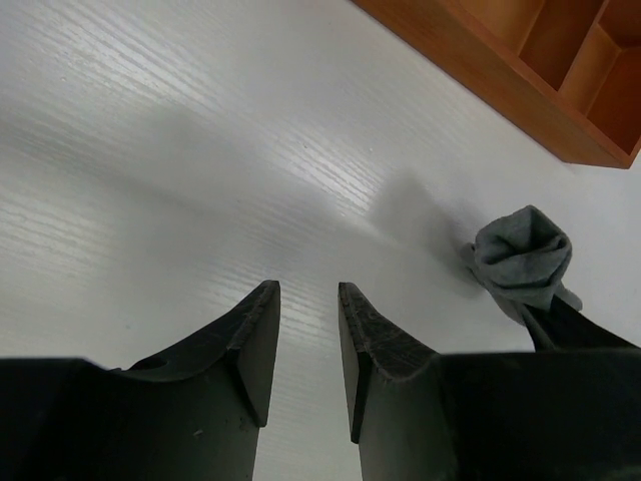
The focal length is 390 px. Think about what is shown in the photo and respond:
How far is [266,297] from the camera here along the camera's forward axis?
4.80 inches

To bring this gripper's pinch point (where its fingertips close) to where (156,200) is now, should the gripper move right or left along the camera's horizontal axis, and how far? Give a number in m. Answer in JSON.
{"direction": "left", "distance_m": 0.080}

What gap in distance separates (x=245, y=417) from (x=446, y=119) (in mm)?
224

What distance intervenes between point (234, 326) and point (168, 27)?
157mm

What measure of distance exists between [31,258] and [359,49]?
0.200m

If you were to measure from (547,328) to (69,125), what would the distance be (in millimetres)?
257

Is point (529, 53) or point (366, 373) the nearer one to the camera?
point (366, 373)

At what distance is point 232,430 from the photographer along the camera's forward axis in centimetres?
7.4

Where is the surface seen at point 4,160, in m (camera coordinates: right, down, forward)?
(-0.143, -0.038, 0.174)

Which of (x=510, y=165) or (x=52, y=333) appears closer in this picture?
(x=52, y=333)

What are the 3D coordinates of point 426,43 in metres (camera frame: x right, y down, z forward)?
(0.058, -0.114, 0.219)

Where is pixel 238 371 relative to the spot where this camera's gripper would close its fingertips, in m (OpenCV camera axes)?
(-0.011, 0.008, -0.072)

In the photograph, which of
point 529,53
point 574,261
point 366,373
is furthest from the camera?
point 574,261

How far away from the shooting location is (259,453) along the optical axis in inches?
3.99

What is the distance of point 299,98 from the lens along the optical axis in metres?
0.213

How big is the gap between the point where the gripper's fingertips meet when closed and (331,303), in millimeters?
110

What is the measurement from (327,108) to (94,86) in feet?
0.378

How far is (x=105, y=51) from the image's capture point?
0.176m

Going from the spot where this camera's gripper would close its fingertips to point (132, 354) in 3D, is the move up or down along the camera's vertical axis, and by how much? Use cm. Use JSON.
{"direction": "down", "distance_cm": 4.4}

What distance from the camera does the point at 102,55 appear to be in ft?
0.577

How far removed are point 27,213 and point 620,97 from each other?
14.73 inches

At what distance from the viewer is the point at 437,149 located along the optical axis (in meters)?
0.253

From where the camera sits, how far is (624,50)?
0.284 metres

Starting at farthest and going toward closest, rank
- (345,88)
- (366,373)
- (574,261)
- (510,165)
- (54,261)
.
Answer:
(574,261), (510,165), (345,88), (54,261), (366,373)

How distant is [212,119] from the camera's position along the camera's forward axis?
0.657ft

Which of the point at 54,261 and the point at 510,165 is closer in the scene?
the point at 54,261

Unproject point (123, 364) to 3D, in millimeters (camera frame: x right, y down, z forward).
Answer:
(-112, 66, 218)
